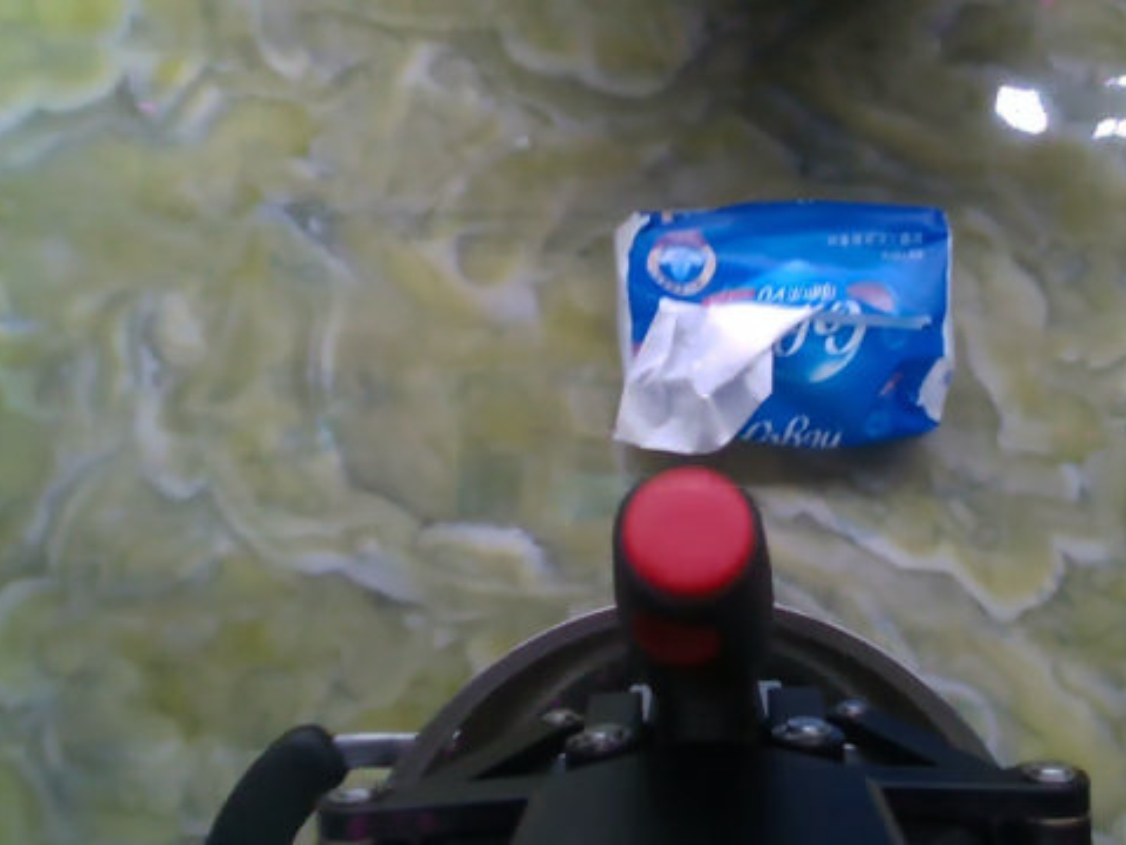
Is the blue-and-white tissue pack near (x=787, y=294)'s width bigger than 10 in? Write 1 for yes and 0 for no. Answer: 0
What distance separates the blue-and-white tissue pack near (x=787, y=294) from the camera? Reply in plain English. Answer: In camera coordinates, the blue-and-white tissue pack near (x=787, y=294) has a depth of 45.5 cm.
